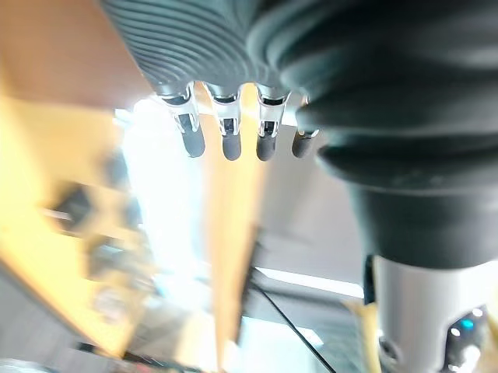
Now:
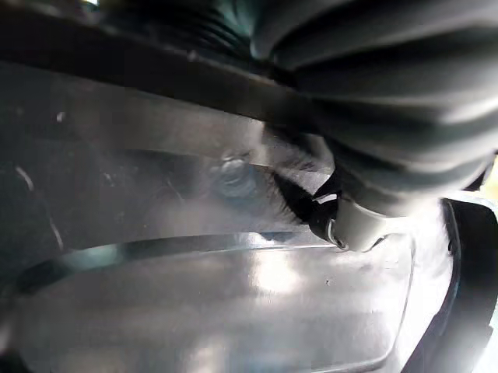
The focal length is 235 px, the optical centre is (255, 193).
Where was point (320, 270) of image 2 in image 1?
out of view
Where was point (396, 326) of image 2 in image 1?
out of view
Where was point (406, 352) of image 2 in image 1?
out of view
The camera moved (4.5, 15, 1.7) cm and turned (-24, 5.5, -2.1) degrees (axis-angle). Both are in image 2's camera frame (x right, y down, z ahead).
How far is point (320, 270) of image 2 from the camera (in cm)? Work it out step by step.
Match in image 1: out of view, so can't triangulate
Depth ≈ 12.4 cm
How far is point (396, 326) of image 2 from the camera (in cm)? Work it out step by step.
Match in image 1: out of view, so can't triangulate
Depth ≈ 16.8 cm
